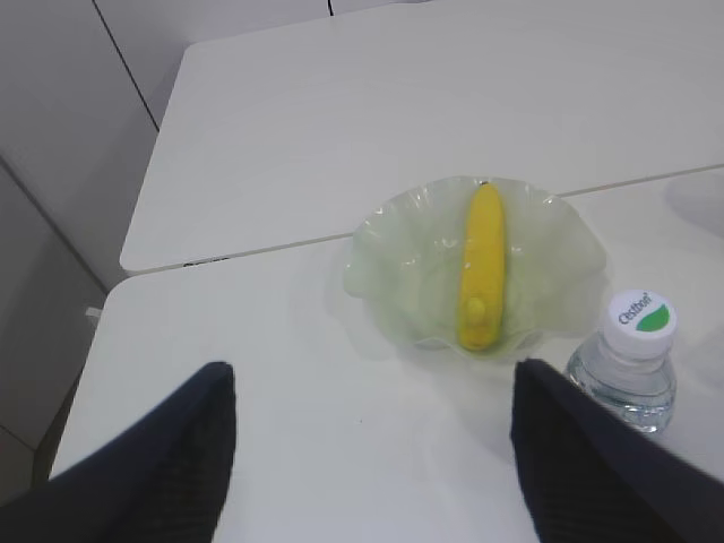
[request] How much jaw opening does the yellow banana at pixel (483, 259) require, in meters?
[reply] My estimate is 0.036 m.
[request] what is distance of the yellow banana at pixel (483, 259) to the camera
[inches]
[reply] Roughly 19.2 in.
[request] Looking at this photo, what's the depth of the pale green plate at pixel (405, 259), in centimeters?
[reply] 54.3 cm, roughly.
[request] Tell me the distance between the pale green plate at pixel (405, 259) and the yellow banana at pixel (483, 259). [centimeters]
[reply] Around 8.4 cm, point to point.
